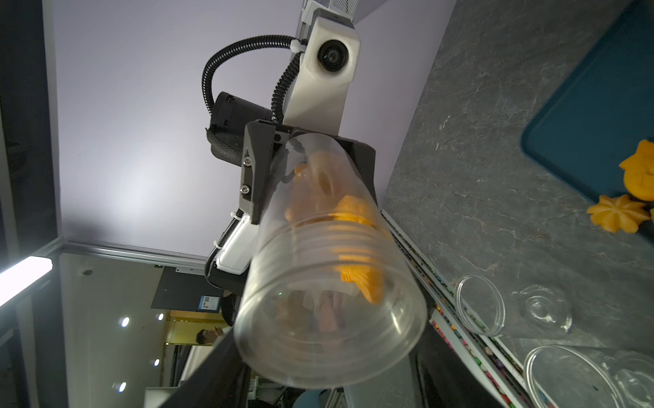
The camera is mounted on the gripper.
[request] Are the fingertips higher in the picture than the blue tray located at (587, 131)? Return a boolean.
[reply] false
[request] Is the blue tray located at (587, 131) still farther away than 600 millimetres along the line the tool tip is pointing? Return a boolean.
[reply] false
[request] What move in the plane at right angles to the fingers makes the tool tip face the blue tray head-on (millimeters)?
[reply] right by 337, then up by 28
